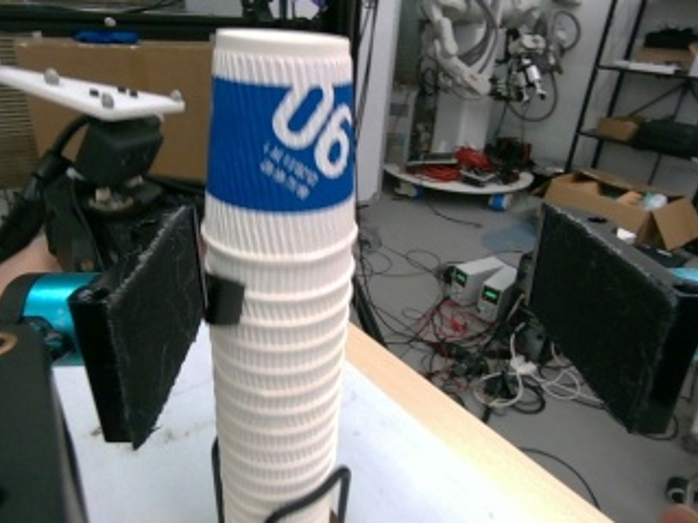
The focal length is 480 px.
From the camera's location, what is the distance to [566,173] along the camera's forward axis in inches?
114.28

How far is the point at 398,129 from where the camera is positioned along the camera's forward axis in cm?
296.7

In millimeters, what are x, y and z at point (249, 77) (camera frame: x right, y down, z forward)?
(-38, -71, 180)

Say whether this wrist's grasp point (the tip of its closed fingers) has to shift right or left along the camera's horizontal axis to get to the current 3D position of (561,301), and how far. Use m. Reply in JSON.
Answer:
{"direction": "right", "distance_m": 0.038}

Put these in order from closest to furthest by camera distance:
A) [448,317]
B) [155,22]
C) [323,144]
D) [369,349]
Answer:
[323,144]
[369,349]
[155,22]
[448,317]

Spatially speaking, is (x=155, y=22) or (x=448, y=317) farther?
(x=448, y=317)

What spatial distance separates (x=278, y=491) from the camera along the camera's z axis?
0.930 ft

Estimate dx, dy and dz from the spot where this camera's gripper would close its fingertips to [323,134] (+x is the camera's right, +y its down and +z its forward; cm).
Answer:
(-1.5, -5.9, 8.1)

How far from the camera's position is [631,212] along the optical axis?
7.265 ft

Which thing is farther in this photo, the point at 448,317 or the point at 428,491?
the point at 448,317

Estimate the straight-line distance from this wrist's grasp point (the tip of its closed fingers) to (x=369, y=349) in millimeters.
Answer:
535

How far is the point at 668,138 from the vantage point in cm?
249.1

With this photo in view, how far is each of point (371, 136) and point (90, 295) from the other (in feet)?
8.30

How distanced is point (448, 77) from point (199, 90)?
5.000 feet

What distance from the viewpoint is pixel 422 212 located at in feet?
9.22

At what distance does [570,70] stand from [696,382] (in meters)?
2.19

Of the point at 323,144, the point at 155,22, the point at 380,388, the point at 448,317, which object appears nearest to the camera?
the point at 323,144

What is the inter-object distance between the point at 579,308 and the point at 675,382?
0.02 meters

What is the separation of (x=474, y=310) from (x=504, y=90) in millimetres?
1503

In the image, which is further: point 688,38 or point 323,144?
point 688,38

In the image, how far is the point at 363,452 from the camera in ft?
1.58

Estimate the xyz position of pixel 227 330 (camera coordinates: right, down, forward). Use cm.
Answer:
(-6.1, 3.5, 23.6)

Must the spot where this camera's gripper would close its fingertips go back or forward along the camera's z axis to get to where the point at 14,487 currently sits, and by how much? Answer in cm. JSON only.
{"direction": "back", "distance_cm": 6.8}

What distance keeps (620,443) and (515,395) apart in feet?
0.99

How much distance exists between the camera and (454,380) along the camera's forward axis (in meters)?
1.53

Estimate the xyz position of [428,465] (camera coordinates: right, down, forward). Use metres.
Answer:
(0.079, 0.203, 0.474)

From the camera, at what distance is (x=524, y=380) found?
5.091 feet
